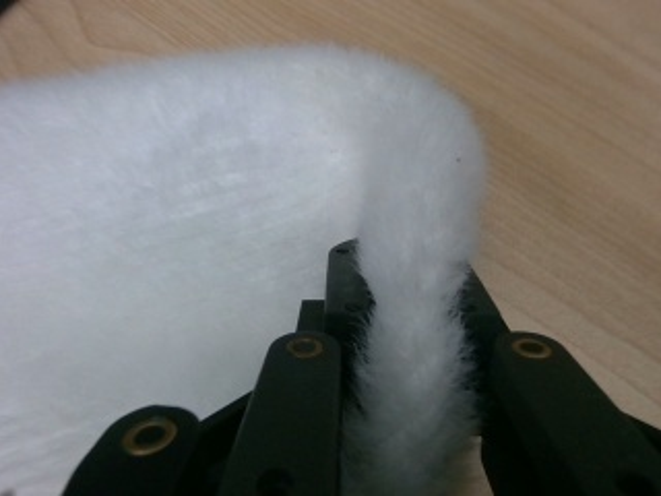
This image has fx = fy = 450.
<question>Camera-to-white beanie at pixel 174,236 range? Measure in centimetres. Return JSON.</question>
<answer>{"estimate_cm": 11.6}</answer>
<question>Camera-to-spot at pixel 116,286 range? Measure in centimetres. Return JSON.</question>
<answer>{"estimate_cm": 13.2}</answer>
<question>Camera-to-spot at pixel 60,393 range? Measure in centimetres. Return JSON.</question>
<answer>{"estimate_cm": 12.5}</answer>
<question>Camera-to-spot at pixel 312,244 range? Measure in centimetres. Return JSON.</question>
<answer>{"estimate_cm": 11.5}</answer>
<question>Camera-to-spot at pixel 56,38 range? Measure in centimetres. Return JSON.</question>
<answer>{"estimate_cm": 15.7}</answer>
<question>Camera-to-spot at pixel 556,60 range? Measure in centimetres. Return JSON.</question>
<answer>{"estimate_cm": 14.3}</answer>
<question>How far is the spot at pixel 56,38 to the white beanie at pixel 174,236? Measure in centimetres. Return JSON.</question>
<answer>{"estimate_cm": 9.7}</answer>
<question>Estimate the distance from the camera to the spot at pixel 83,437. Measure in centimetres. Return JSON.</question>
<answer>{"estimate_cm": 12.1}</answer>
